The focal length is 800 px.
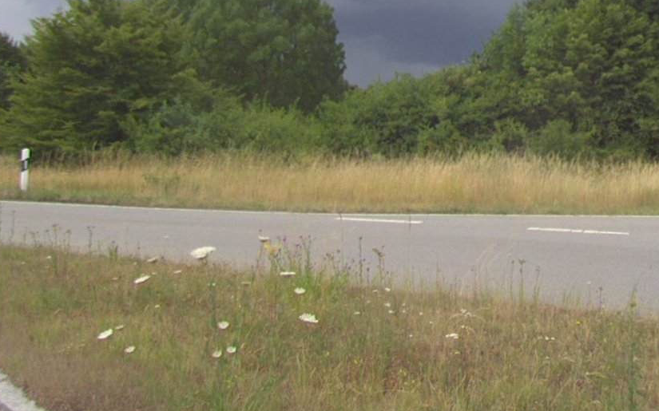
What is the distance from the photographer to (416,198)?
1654cm

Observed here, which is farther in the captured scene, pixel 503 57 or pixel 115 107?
pixel 503 57

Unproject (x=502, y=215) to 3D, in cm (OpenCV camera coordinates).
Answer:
(298, 19, 1368)

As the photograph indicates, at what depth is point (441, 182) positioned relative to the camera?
56.9 feet

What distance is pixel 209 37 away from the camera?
32754 mm

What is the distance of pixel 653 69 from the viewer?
26.3m

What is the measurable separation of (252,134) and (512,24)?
10.1 meters

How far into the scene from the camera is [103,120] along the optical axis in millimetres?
26829

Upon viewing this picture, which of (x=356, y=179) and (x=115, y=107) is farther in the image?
(x=115, y=107)

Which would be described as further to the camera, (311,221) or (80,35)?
(80,35)

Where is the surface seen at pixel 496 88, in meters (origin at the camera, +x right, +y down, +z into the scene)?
(5.78, -3.90, 27.06)

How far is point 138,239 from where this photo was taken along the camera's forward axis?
10.8 m

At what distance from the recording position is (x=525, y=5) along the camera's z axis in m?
32.9

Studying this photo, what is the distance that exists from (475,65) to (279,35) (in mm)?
7952

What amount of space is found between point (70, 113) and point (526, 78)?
15.6 m

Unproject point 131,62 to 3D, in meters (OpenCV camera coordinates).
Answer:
(-6.43, -4.58, 26.84)

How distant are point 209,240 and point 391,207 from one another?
6.00 metres

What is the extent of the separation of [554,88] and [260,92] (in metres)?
12.1

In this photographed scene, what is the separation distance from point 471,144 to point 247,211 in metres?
12.2

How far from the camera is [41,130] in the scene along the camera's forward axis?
91.2 feet

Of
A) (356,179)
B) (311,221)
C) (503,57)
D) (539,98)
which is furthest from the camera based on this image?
(503,57)

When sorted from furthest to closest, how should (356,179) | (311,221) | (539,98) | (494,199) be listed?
1. (539,98)
2. (356,179)
3. (494,199)
4. (311,221)

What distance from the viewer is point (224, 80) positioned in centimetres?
3195
